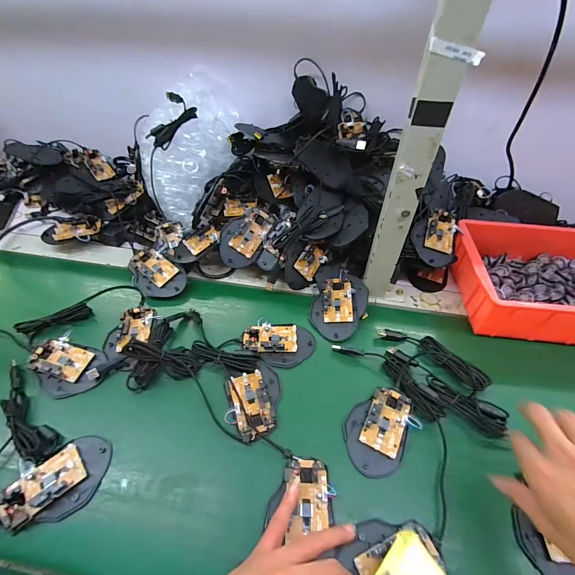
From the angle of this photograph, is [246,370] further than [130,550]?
Yes

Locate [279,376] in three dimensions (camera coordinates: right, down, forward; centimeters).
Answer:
(-1.2, 12.4, 44.2)

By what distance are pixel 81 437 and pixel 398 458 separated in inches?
15.02

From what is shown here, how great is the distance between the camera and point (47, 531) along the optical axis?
0.326 metres

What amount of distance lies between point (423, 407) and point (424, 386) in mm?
26

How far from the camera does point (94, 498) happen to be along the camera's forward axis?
345mm

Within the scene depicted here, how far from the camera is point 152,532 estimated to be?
325mm

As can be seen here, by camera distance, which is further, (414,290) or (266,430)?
(414,290)

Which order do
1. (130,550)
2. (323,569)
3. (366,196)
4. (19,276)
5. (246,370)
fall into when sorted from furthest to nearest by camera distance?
(19,276)
(366,196)
(246,370)
(130,550)
(323,569)

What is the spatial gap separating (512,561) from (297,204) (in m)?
0.520

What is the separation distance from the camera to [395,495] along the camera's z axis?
0.369 metres

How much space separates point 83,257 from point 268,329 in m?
0.393

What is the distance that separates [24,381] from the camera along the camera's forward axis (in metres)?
0.422

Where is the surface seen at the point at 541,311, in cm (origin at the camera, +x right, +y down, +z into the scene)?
(35.1, 3.3, 43.6)

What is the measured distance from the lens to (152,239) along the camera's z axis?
0.598 metres

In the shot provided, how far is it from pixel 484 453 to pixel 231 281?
434 mm

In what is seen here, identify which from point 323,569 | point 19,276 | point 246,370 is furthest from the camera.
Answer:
point 19,276

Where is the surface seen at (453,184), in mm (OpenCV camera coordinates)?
(322, -199, 612)

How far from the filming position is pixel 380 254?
1.543ft

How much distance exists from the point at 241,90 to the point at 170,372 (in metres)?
0.538

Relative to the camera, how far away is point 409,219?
0.416 metres

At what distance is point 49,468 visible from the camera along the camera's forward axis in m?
0.355

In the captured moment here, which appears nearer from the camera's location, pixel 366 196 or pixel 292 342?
pixel 292 342
